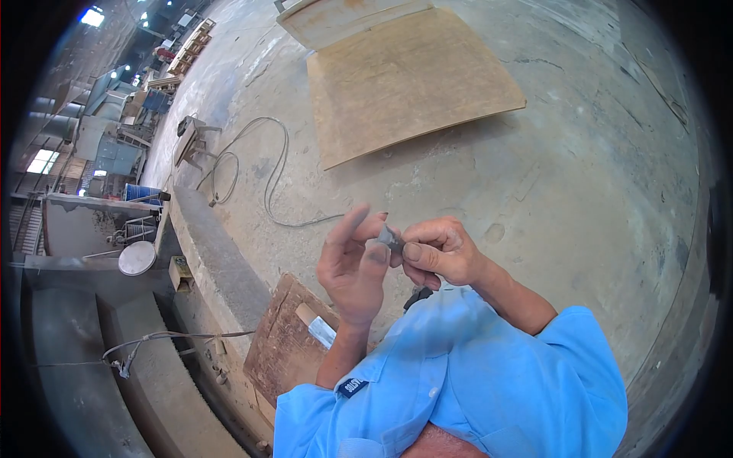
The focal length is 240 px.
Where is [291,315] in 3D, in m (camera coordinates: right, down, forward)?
(-0.307, 0.309, 0.897)

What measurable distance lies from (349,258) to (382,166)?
4.350ft

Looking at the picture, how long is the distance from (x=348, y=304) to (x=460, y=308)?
0.749ft

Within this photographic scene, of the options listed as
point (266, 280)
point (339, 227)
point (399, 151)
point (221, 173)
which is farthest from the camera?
point (221, 173)

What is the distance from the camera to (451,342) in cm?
26.4

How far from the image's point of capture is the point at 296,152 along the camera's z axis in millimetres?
1716

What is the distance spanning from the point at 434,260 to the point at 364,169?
1.363 metres

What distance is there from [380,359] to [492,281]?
0.165 meters

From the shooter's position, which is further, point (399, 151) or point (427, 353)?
point (399, 151)

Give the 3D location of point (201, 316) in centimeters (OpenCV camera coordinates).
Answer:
(-184.0, 86.2, 205.6)

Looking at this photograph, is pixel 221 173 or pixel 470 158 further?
pixel 221 173

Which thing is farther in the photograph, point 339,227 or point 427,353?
point 427,353

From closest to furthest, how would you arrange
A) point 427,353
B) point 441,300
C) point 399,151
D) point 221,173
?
point 427,353 → point 441,300 → point 399,151 → point 221,173

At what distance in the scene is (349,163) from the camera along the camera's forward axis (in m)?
1.534

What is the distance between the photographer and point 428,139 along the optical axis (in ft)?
4.398

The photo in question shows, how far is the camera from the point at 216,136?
7.220 feet

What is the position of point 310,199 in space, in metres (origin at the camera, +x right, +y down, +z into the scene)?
(-0.407, -0.294, 1.658)

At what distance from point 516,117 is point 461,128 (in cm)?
38.2

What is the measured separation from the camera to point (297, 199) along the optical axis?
66.99 inches

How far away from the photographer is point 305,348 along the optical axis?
0.854m

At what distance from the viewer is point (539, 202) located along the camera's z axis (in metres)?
1.054

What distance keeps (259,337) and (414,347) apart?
36.81 inches

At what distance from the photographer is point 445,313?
1.174ft
